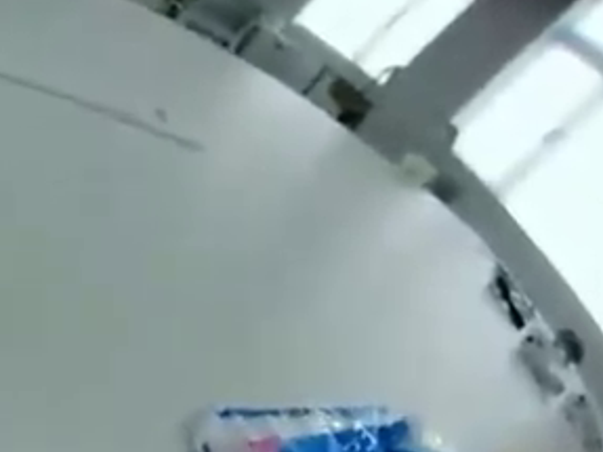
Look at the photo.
What is the true 3D distance from point (543, 139) to point (486, 97)? Tell me briefly.
That's roughly 0.46 metres.
Judging from the image, how far is point (177, 291) from point (423, 276)? Tell me briefly.
~0.41 metres
What's the length of the vector from point (524, 53) to point (557, 318)? Tell me briefly.
Just about 1.61 metres.
Point (543, 139) and point (557, 318): which of them is farther from the lens? Tell me briefly.
Farther: point (543, 139)
Determine whether point (524, 53) is positioned at a distance of less than 1 metre from the camera.
Nope.
